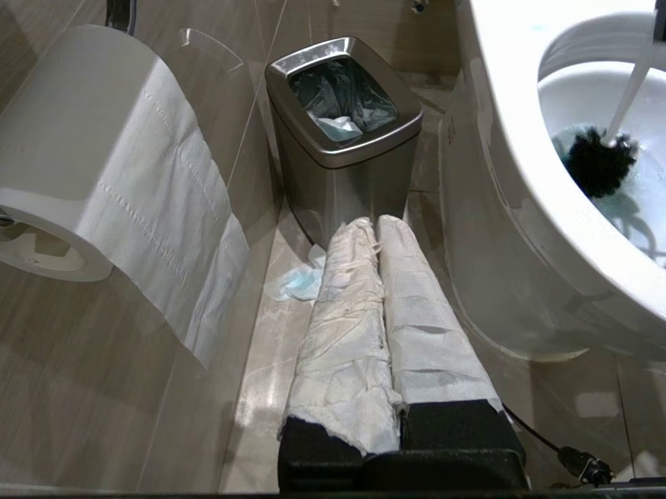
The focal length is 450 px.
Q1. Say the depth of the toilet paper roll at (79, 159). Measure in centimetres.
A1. Approximately 18.2 centimetres.

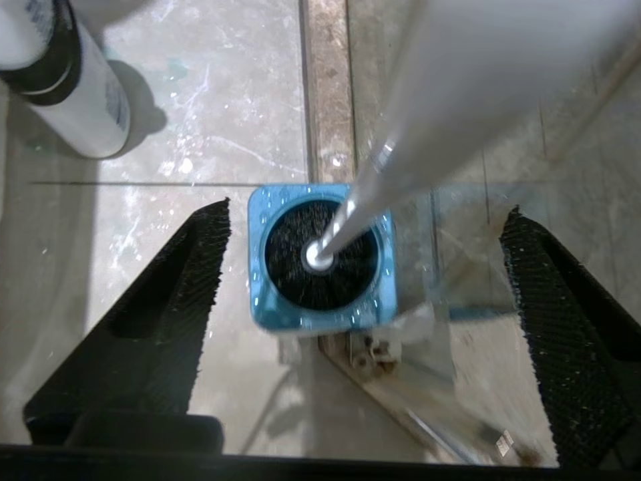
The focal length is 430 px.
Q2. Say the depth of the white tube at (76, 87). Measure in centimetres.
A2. Approximately 32.1 centimetres.

